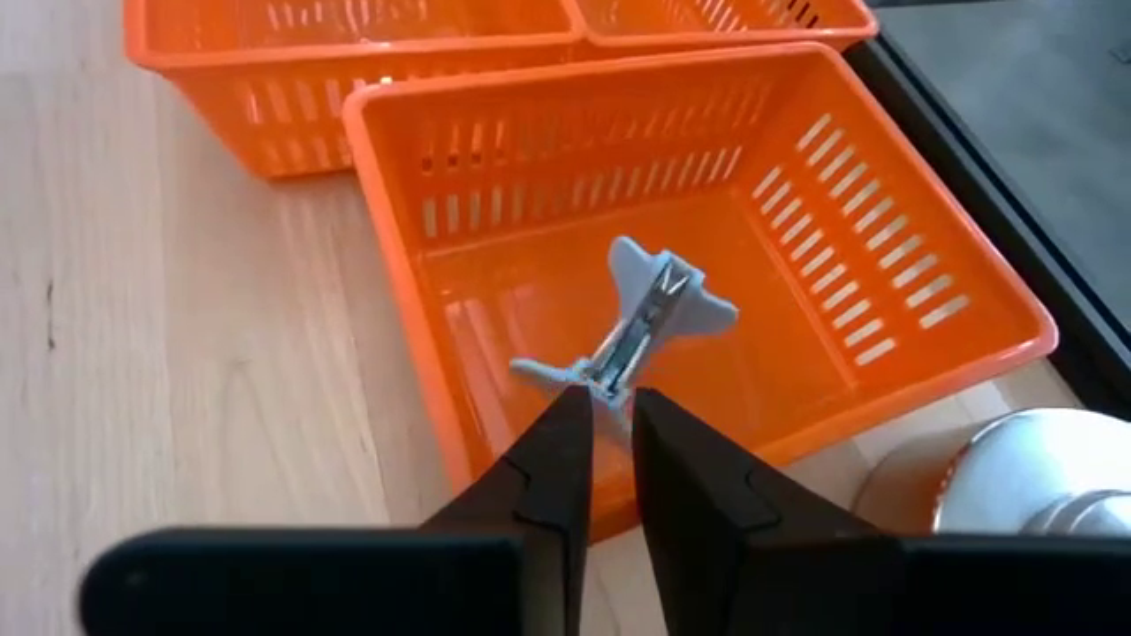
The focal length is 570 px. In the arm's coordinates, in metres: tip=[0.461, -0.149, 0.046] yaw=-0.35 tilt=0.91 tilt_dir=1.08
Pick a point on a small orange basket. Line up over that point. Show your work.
Small orange basket: pixel (919, 265)
Where the gripper would land: (564, 488)
Offset right in the picture ≈ 0.099 m
Offset up in the picture ≈ 0.059 m
Picture right, in the arm's axes = (cos(yaw), sin(yaw)) = (cos(-0.35), sin(-0.35)) = (0.939, -0.343)
Picture up, in the arm's axes = (-sin(yaw), cos(yaw)) = (0.343, 0.939)
Move = offset right × picture right + offset up × picture up = 0.099 × (0.939, -0.343) + 0.059 × (0.343, 0.939) = (0.113, 0.021) m
Goal = tip + move = (0.461, -0.149) + (0.113, 0.021) = (0.574, -0.128) m
Length of the move = √(0.113² + 0.021²) = 0.115 m
Lined up before the move (within 0.02 m)? 0.115 ≥ 0.02, so no
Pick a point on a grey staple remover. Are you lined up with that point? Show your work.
Grey staple remover: pixel (630, 331)
Where the gripper would land: (564, 488)
Offset right in the picture ≈ 0.007 m
Offset up in the picture ≈ 0.026 m
Picture right, in the arm's axes = (cos(yaw), sin(yaw)) = (cos(-0.35), sin(-0.35)) = (0.939, -0.343)
Picture up, in the arm's axes = (-sin(yaw), cos(yaw)) = (0.343, 0.939)
Move = offset right × picture right + offset up × picture up = 0.007 × (0.939, -0.343) + 0.026 × (0.343, 0.939) = (0.015, 0.022) m
Goal = tip + move = (0.461, -0.149) + (0.015, 0.022) = (0.476, -0.127) m
Length of the move = √(0.015² + 0.022²) = 0.027 m
Lined up (within 0.02 m)? 0.027 ≥ 0.02, so no
